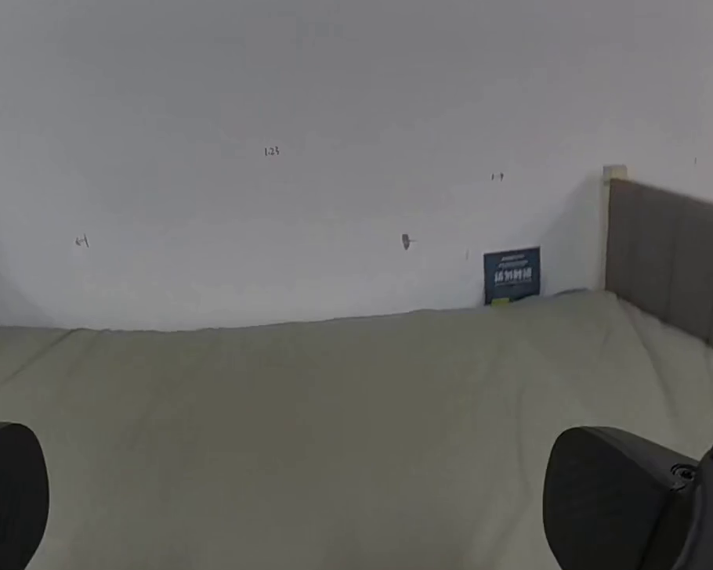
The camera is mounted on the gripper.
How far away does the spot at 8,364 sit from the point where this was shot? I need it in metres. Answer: The spot at 8,364 sits about 0.949 metres away.
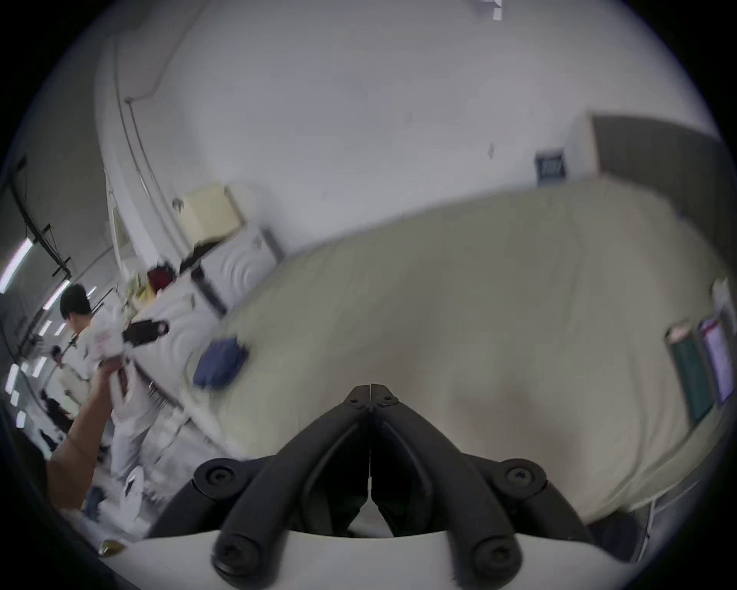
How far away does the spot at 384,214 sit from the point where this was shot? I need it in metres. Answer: The spot at 384,214 sits about 1.224 metres away.
